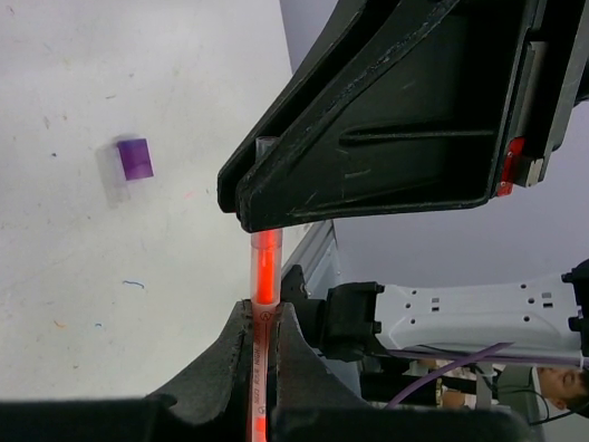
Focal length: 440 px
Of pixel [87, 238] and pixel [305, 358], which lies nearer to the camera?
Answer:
Going with pixel [305, 358].
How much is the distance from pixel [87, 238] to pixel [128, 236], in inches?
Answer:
Straight line: 1.6 inches.
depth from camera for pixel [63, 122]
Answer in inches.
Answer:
The camera is 11.5 inches from pixel [63, 122].
